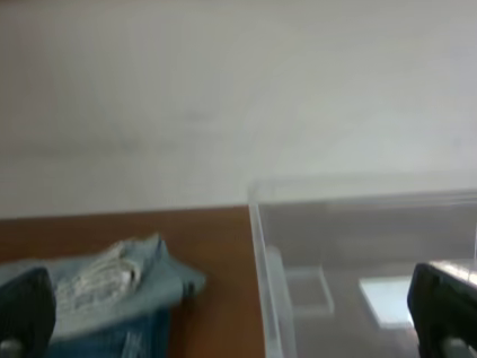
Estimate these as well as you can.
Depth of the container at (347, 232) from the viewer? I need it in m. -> 0.473
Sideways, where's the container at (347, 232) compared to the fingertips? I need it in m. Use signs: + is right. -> 0.148
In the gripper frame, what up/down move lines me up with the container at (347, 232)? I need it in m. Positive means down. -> 0.225
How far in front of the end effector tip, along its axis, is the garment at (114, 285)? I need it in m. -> 0.181
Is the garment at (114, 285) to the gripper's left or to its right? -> left
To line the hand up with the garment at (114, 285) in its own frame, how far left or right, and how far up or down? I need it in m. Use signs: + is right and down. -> (-0.110, 0.185)
